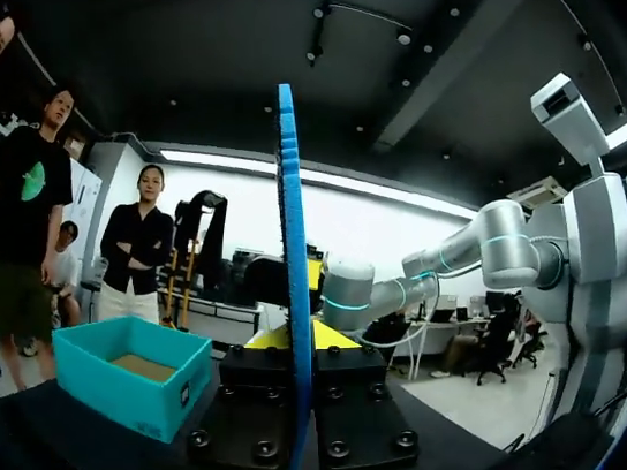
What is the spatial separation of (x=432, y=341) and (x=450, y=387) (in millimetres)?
1156

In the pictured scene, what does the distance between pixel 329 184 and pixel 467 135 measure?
2186 mm

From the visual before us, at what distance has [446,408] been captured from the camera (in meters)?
1.595

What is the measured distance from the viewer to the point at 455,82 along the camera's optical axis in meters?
1.916

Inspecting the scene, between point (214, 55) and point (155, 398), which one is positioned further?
point (214, 55)

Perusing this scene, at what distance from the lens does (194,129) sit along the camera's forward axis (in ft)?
9.910

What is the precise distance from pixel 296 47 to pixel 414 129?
1.929 meters

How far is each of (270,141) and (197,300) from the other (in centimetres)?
227.5

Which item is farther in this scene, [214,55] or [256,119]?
[256,119]

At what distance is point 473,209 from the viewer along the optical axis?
3368 mm

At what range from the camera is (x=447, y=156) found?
3.305m

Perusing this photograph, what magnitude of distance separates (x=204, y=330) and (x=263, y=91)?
3.192 metres

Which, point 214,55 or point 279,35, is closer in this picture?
point 279,35

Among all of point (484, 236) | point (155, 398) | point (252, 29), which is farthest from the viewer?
point (252, 29)

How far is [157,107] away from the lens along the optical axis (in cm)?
294.5

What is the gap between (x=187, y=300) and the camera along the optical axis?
7.012 feet

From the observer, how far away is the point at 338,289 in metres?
0.476

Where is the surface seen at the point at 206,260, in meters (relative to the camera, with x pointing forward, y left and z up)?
(2.222, 1.043, -0.259)

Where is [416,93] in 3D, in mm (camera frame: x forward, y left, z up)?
(1926, -1014, 1361)

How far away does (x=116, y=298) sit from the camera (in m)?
0.907

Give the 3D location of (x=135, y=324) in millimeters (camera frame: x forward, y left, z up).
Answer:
(587, 565, -291)

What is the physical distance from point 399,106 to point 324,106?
1.066m

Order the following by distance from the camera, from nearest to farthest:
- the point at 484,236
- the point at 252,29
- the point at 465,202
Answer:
the point at 484,236 < the point at 252,29 < the point at 465,202
